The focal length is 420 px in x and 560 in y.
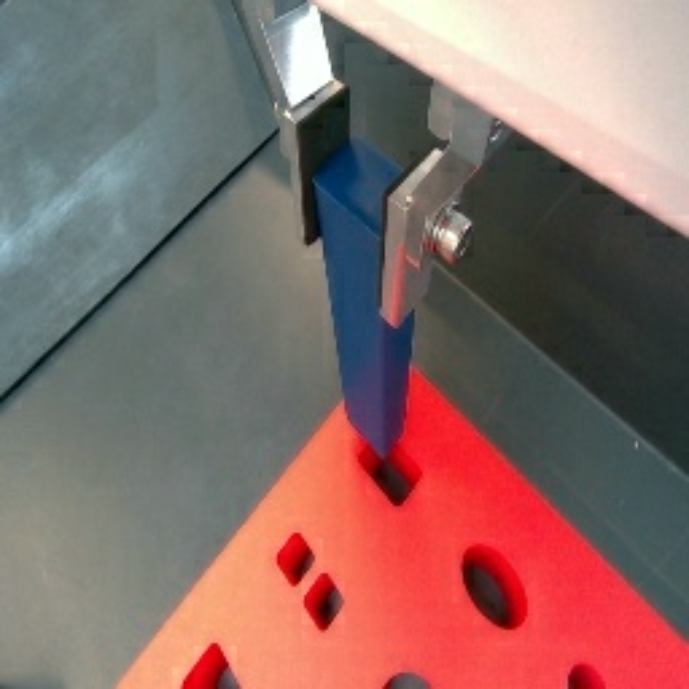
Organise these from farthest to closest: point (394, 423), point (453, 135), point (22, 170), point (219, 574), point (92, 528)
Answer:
1. point (22, 170)
2. point (92, 528)
3. point (219, 574)
4. point (394, 423)
5. point (453, 135)

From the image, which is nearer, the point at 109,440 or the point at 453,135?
the point at 453,135

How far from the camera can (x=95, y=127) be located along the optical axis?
1.326 ft

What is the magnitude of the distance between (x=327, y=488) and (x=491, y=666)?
0.371ft

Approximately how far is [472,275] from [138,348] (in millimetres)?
302

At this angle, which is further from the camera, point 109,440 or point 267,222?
point 267,222

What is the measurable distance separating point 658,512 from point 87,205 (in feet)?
1.659

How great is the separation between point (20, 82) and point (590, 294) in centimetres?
49.4

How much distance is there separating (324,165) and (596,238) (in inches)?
8.13

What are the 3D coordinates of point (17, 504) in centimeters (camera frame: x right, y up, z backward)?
(-26.3, -9.9, -34.3)

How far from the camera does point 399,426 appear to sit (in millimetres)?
236

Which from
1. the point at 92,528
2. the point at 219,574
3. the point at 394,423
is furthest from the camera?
the point at 92,528

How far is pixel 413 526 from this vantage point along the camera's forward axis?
245 mm

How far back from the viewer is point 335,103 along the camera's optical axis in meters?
0.131

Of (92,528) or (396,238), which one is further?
(92,528)

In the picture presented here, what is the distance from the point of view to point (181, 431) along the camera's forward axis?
0.346 meters

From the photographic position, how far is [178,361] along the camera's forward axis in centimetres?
37.3

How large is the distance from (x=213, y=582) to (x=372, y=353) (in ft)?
0.511

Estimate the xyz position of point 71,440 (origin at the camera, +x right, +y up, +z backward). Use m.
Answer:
(-0.229, -0.062, -0.359)

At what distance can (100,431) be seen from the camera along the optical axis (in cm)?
35.8

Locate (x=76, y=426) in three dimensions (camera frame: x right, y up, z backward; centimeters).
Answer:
(-22.7, -5.4, -36.3)

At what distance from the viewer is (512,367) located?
1.072 feet

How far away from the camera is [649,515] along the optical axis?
27.3 centimetres
